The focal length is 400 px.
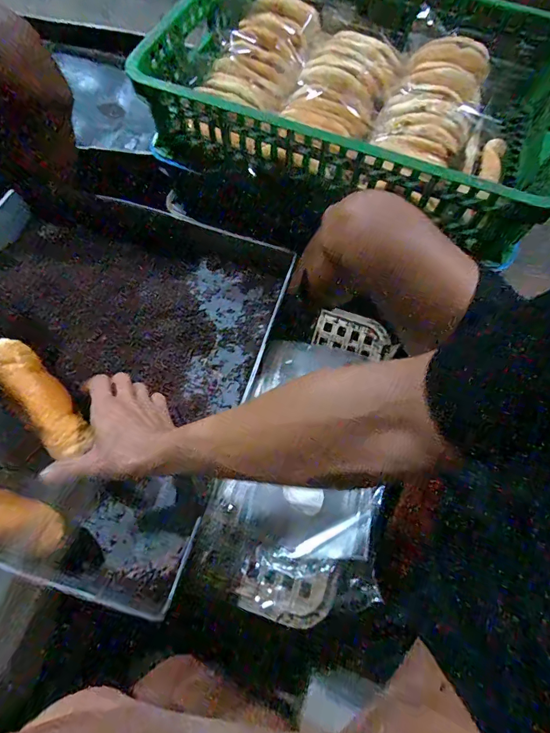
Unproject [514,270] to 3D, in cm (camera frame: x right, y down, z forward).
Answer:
(33.1, -13.4, 54.5)

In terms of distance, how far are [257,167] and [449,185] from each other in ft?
0.904

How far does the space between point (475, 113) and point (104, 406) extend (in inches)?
27.01

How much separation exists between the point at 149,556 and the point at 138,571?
0.018m

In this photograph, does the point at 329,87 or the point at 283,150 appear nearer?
the point at 283,150

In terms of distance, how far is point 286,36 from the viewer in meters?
0.668

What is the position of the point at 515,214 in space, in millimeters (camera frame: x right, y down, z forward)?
(296, -189, 481)

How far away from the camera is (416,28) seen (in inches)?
24.12

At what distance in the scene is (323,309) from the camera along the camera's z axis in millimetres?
601

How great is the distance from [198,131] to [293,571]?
23.51 inches

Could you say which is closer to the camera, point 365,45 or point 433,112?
point 433,112

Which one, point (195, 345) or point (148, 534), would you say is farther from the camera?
point (195, 345)

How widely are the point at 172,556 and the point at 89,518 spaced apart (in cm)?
10.6

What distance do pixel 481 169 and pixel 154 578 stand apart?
669mm

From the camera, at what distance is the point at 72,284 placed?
0.589 metres

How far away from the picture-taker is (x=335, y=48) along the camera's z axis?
63.7cm

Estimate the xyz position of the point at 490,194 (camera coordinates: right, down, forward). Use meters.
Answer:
(0.261, -0.211, 0.471)

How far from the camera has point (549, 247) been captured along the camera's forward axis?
0.497 meters

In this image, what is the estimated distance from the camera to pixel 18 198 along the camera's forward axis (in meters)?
0.554

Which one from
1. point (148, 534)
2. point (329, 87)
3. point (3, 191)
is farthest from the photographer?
point (329, 87)

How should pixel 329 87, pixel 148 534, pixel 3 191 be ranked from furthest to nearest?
pixel 329 87 → pixel 3 191 → pixel 148 534

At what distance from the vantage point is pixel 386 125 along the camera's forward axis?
1.933ft

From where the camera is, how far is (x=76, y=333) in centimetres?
56.6
